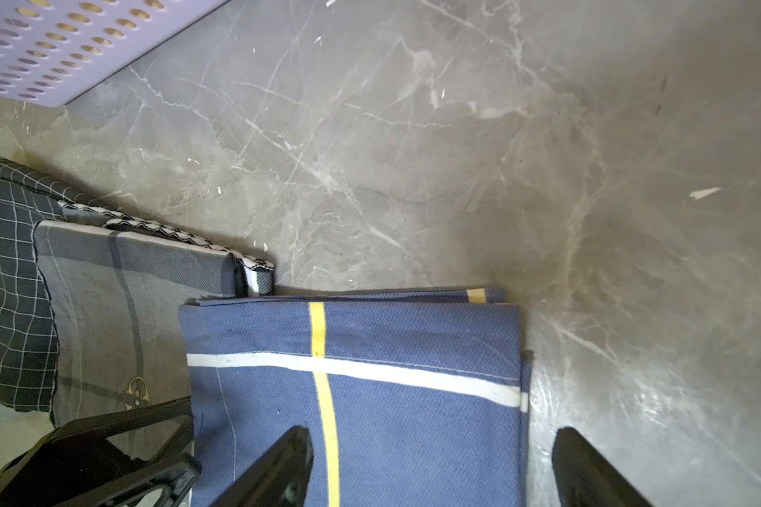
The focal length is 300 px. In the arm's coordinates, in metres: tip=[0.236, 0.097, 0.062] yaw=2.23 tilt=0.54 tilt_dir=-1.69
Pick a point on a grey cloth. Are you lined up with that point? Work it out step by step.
Grey cloth: at (123, 279)
Where the gripper would land: (467, 376)
Gap right in the image ≈ -0.269 m
Gap up in the image ≈ 0.029 m
Image right, in the arm's axes = (cos(yaw), sin(yaw)) = (cos(2.23), sin(2.23)) = (-0.612, 0.790)
Image up, in the arm's axes = (-sin(yaw), cos(yaw)) = (-0.790, -0.612)
Move = gap right * image right + gap up * image up = -0.269 * (-0.612, 0.790) + 0.029 * (-0.790, -0.612) = (0.142, -0.230) m
Goal = tip + move = (0.236, 0.097) + (0.142, -0.230) = (0.378, -0.133) m
Distance to move = sqrt(0.142^2 + (-0.230)^2) = 0.270 m
Lined up (within 0.02 m)? 0.270 >= 0.02, so no
